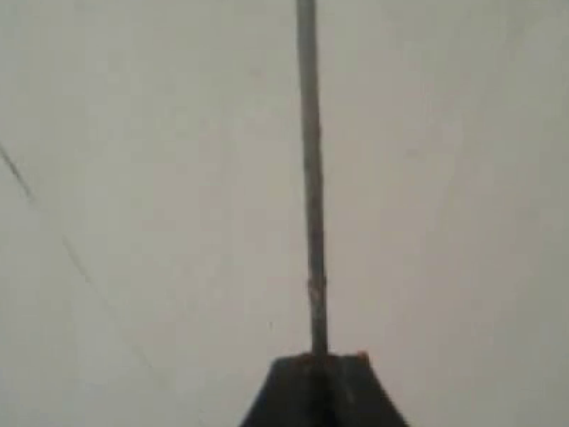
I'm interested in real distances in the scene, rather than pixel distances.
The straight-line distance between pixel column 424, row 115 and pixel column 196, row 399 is 176 millimeters.
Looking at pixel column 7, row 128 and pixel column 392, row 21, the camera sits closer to pixel column 392, row 21.
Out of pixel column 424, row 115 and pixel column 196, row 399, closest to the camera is pixel column 424, row 115.
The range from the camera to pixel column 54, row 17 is 222 millimeters.
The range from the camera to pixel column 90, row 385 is 329 millimeters.
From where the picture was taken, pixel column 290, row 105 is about 216 millimeters away.
